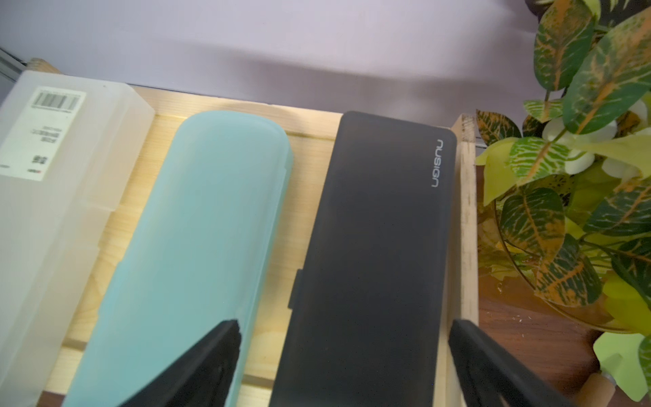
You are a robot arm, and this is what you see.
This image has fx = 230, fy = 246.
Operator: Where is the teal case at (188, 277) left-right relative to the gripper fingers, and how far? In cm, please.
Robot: From here, 8.3 centimetres to the left.
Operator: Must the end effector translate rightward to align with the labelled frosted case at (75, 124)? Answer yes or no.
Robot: No.
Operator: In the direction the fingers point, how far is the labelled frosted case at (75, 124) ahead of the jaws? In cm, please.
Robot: Something like 8.8 centimetres.
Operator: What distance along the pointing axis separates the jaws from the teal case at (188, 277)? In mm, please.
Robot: 35 millimetres forward.
